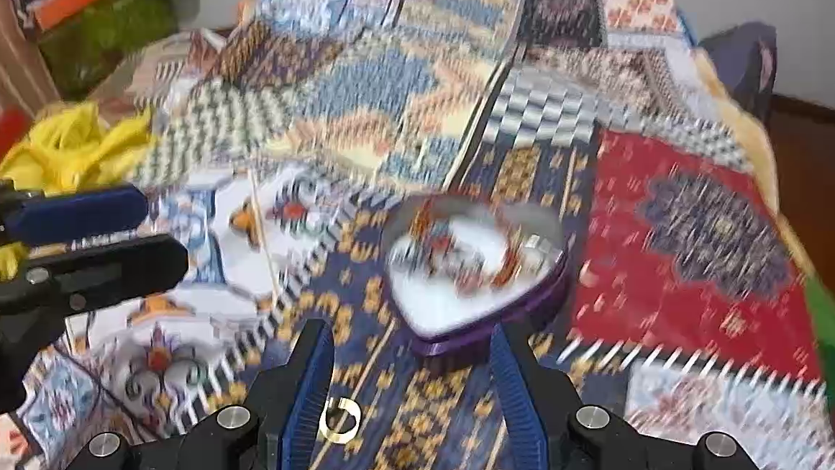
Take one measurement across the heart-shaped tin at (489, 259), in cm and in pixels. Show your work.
Physical span ~ 9.1 cm
Opposite edges: (387, 285), (565, 241)
Apparent span = sqrt((565 - 387)**2 + (285 - 241)**2) = 183 px
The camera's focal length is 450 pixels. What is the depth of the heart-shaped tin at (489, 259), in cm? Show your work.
Distance from the camera = focal length * physical span / apparent span = 450 * 9.1 / 183 = 22.4 cm
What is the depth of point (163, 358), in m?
0.196
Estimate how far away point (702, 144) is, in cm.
34.1
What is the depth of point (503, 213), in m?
0.233
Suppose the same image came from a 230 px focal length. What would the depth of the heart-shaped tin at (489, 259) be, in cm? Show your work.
Distance from the camera = focal length * physical span / apparent span = 230 * 9.1 / 183 = 11.4 cm
